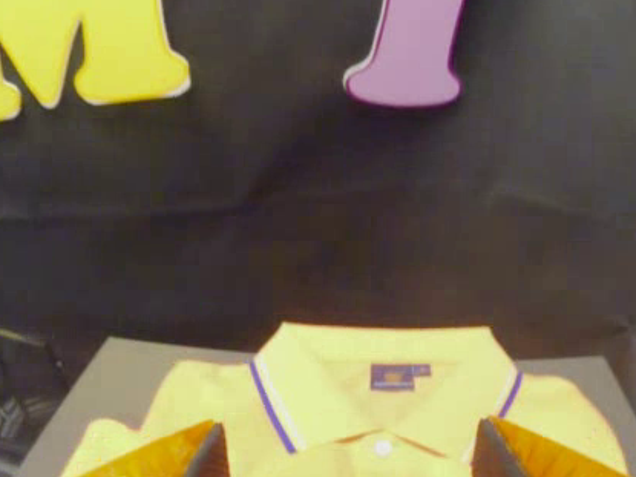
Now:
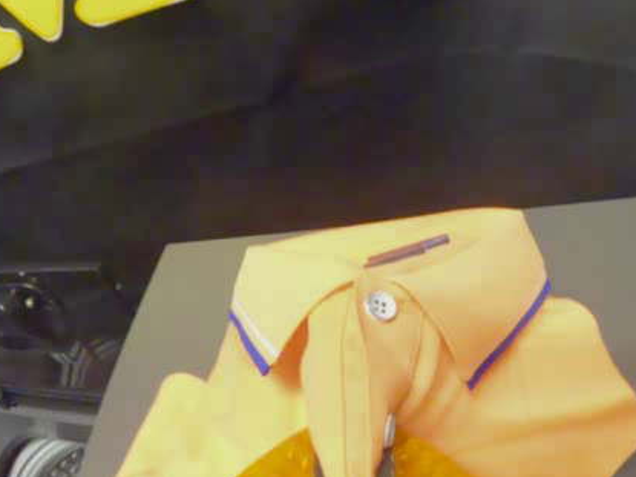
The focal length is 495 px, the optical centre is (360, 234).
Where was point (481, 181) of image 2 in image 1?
[432, 313]
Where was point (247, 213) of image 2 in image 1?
[197, 314]
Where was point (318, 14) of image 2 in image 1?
[300, 129]
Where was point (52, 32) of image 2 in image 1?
[50, 99]
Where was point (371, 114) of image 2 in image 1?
[333, 235]
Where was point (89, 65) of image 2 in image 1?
[78, 138]
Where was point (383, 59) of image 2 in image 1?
[354, 183]
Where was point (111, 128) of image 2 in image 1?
[86, 203]
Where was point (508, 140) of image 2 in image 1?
[464, 276]
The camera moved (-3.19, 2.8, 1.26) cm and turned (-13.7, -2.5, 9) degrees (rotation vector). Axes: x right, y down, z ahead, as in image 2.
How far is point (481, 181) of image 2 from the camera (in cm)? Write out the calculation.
Match in image 1: (432, 313)
Lens distortion: too large to triangulate
Depth ~ 67.0 cm
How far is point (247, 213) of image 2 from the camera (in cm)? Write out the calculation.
Match in image 1: (197, 314)
Lens distortion: too large to triangulate
Depth ~ 70.3 cm
